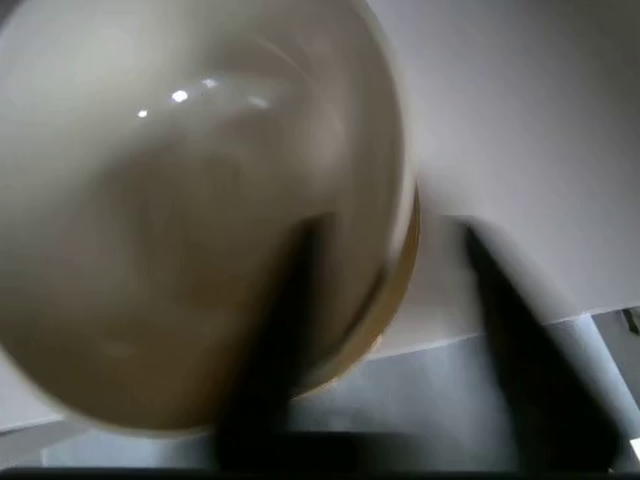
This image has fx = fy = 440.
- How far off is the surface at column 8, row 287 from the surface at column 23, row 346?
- 2.1 centimeters
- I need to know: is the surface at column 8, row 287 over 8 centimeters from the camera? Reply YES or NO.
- YES
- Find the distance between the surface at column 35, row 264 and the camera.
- 15.8 centimeters
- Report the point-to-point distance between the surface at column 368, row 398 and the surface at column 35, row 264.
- 50.6 centimeters
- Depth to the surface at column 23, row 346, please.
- 14.7 centimeters
